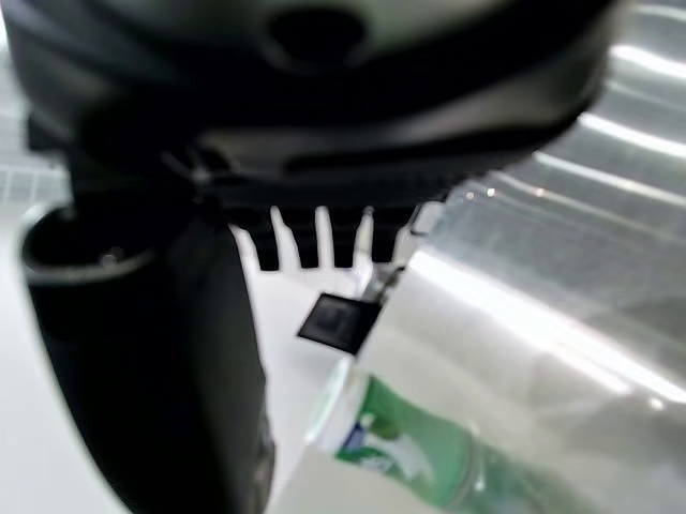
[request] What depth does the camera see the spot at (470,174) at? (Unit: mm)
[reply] 62 mm.
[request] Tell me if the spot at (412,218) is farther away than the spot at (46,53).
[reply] Yes.
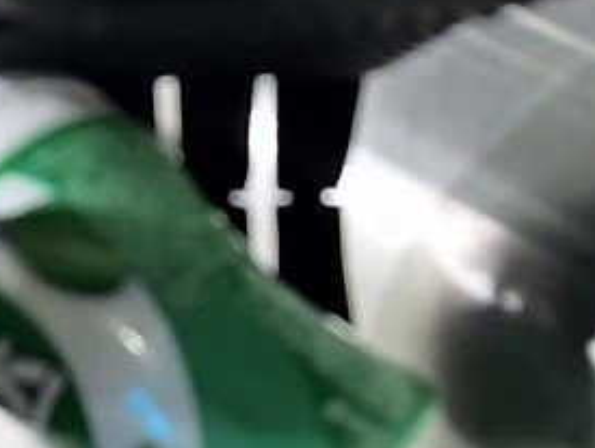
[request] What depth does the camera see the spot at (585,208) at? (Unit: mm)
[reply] 123 mm.
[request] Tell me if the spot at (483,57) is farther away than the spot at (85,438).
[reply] Yes.
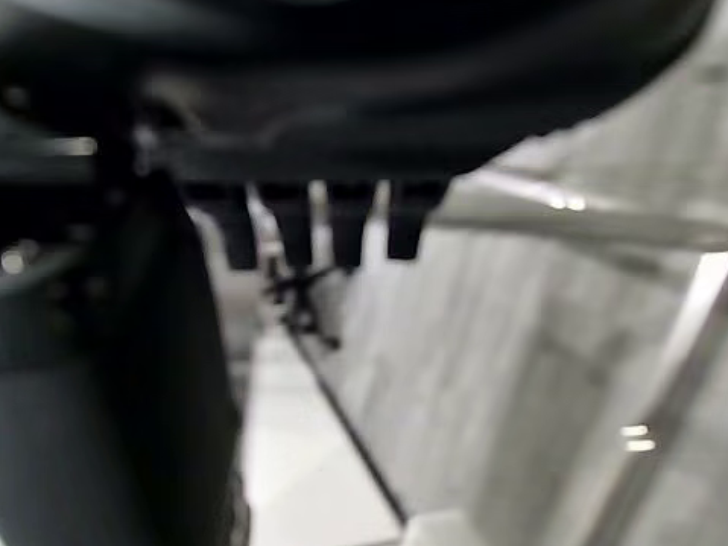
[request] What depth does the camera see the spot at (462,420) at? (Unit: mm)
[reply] 1082 mm.
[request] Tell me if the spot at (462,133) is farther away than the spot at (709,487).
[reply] No.
